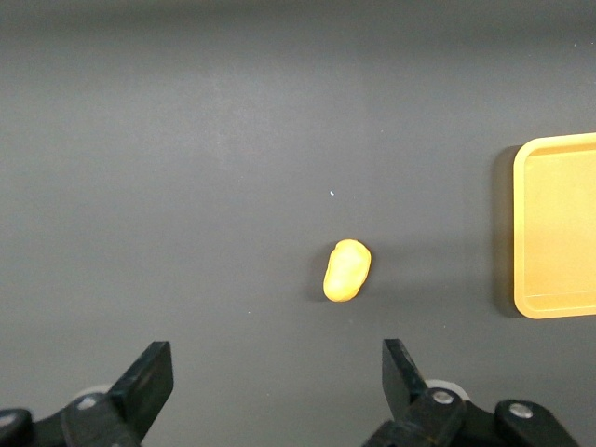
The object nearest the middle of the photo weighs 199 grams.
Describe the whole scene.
A small, smooth yellow lump lies on a plain grey surface, with part of a yellow tray at the right edge. Two black gripper fingers reach in from the bottom, and nothing is held between them.
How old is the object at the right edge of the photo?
I can't tell its age from the photo.
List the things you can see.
Yellow lump, yellow tray, black gripper fingers, grey surface
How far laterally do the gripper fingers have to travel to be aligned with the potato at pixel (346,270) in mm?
Right: 73 mm.
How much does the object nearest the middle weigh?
199 grams
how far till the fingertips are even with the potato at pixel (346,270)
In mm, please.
~334 mm.
